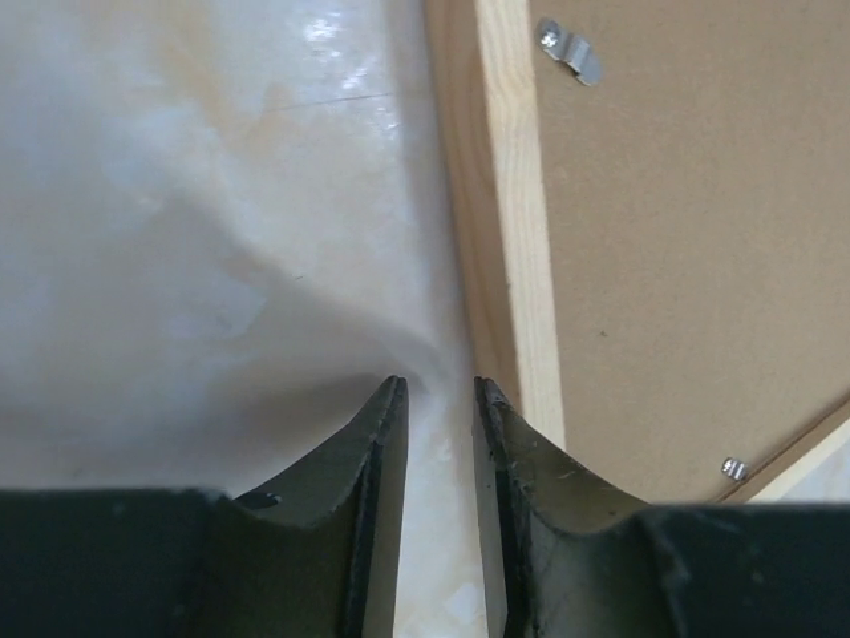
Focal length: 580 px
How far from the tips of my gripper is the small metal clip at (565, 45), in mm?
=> 100 mm
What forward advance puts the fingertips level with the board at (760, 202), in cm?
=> 9.5 cm
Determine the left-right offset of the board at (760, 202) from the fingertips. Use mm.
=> 124 mm to the right
